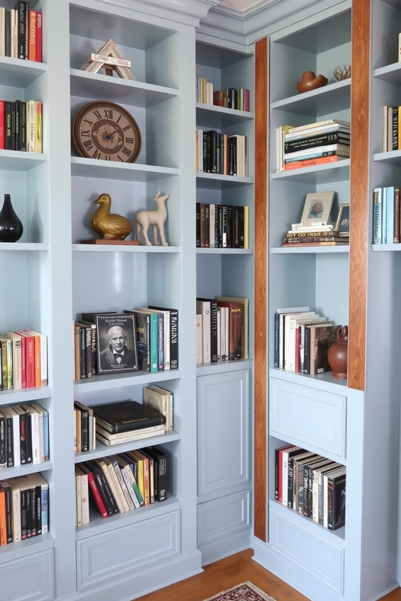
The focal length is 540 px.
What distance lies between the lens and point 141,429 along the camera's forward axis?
2379 millimetres

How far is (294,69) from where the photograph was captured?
2.61m

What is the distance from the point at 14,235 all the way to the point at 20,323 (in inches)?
17.7

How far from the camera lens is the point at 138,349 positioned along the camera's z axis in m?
2.47

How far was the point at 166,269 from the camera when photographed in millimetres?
2537

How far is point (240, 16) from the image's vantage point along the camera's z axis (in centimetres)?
251

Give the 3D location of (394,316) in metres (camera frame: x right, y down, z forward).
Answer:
(0.81, 0.07, 2.25)

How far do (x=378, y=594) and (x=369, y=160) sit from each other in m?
1.81

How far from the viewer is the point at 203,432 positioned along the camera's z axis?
260 centimetres

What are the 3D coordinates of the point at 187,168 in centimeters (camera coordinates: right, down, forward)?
(-6, -59, 241)

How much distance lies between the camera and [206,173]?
2518 millimetres

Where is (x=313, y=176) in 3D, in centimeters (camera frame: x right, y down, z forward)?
(52, -58, 250)

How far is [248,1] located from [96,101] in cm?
83

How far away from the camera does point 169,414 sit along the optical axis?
2.50 metres

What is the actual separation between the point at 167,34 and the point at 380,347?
1628 millimetres

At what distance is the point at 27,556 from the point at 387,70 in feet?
7.59

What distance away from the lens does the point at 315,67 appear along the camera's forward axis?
8.88ft

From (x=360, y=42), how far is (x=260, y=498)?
2101 millimetres
